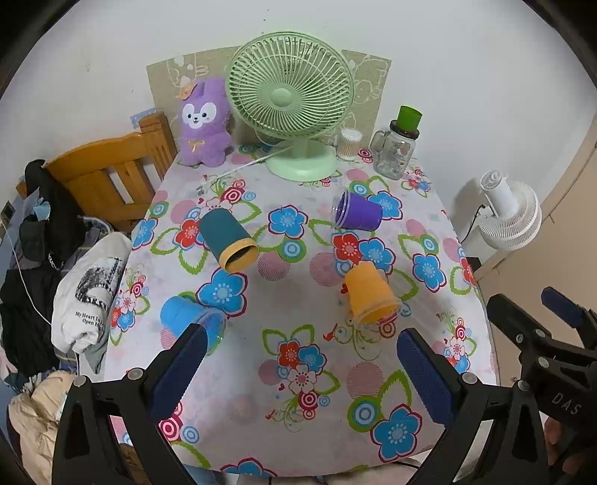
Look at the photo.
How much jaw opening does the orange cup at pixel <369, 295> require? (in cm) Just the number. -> 6.5
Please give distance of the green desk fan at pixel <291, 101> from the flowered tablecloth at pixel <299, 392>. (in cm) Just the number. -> 43.1
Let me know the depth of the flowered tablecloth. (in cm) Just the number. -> 28.1
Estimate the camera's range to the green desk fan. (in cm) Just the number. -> 29.6
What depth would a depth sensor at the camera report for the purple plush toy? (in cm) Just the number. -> 42.3
